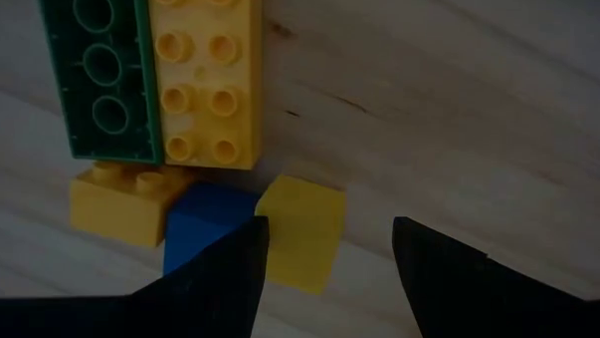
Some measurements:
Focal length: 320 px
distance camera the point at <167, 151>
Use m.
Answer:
0.107
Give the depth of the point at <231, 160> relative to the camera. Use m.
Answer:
0.107
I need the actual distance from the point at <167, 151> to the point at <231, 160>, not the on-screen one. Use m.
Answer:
0.021
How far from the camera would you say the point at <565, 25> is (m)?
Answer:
0.105
